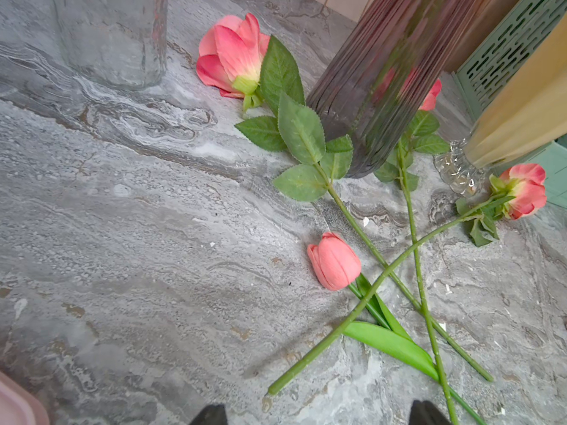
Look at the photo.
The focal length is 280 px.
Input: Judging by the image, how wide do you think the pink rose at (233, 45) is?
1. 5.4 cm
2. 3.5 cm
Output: 1
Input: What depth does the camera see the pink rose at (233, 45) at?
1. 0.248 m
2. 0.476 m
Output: 1
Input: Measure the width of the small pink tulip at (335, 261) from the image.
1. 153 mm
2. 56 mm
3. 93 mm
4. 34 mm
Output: 4
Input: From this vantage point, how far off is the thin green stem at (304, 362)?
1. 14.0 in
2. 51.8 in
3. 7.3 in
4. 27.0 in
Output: 3
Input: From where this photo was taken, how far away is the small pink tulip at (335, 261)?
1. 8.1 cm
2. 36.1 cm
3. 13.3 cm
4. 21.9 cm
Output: 4
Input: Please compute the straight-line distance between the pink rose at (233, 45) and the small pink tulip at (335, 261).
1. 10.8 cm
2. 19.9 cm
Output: 2
